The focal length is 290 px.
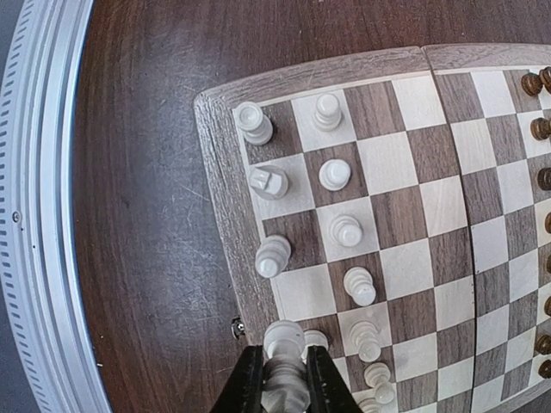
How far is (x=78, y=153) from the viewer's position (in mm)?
193

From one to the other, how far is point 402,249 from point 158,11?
246mm

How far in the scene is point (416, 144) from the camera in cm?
14.9

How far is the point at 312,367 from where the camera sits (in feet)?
0.256

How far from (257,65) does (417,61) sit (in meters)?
0.102

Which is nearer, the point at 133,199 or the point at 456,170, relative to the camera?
the point at 456,170

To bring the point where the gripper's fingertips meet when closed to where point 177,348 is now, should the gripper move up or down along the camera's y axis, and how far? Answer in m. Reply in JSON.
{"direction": "down", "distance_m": 0.052}

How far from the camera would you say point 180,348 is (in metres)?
0.190

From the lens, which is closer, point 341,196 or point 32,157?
point 341,196

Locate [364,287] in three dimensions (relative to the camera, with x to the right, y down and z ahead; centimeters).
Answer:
(3.9, 3.9, 12.9)

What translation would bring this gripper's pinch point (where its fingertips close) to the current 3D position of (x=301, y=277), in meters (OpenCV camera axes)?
(0.010, -0.014, 0.065)

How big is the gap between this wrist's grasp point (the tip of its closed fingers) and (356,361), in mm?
89

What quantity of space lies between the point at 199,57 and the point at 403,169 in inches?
6.05

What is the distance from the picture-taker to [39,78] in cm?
19.3

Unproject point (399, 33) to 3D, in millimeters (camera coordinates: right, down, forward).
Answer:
(85, -121, 172)

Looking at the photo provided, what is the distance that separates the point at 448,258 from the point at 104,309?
248 mm

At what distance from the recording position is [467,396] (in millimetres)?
150

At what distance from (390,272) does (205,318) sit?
0.126m

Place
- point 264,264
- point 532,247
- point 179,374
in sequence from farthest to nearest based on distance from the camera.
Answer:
point 179,374 → point 532,247 → point 264,264

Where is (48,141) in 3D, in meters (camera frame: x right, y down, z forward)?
(-0.200, -0.054, 0.194)

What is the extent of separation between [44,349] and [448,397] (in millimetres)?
359

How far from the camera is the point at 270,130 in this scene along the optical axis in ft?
0.494

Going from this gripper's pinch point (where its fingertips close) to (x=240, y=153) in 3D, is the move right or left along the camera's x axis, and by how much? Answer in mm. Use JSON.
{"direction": "left", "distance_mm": 23}

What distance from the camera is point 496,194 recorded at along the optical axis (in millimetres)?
146

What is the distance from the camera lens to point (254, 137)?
0.147 m

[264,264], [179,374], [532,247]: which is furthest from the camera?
[179,374]
